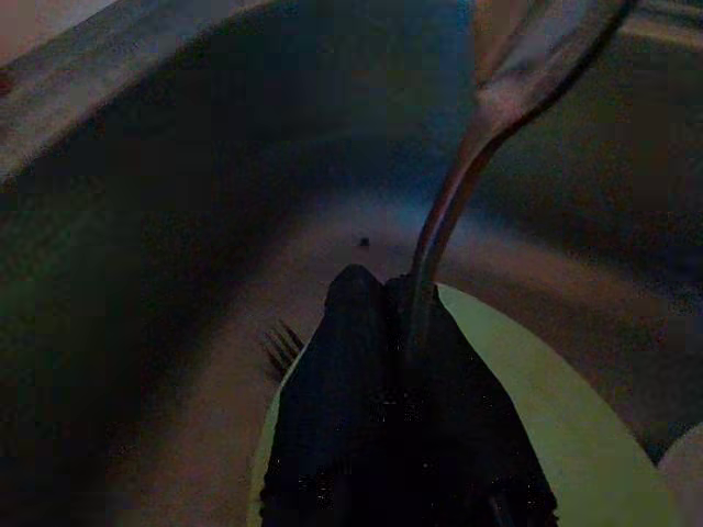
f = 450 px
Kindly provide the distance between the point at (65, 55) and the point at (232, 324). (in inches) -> 6.5 in
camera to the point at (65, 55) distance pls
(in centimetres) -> 16.9 cm
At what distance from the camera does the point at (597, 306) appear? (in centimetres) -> 31.0 cm
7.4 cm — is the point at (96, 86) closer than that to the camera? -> No
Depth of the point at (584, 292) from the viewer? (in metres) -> 0.314 m
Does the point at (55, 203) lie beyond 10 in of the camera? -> No
